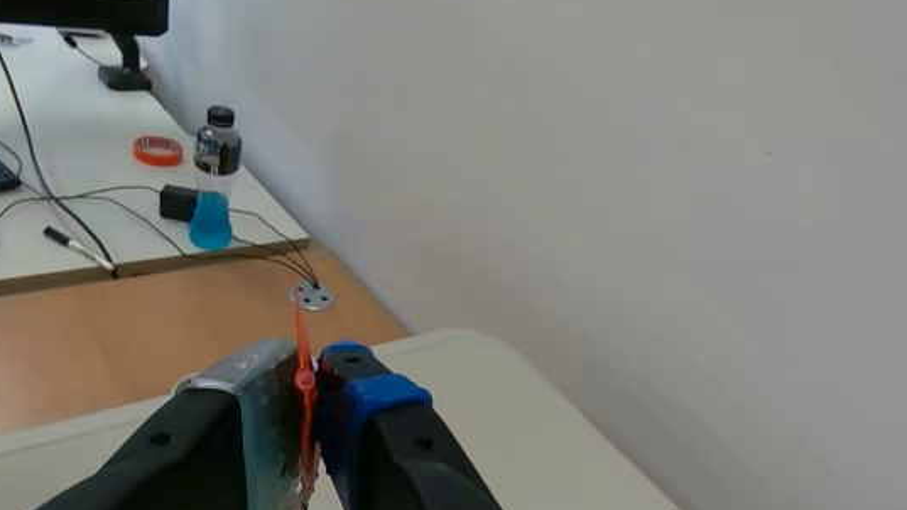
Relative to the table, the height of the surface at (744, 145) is 25 cm.
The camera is 39 cm above the table.
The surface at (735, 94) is 28 cm above the table.
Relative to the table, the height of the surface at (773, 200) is 22 cm.
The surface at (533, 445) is 0 cm above the table.
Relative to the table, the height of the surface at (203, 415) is 32 cm.
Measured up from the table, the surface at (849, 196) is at 25 cm.
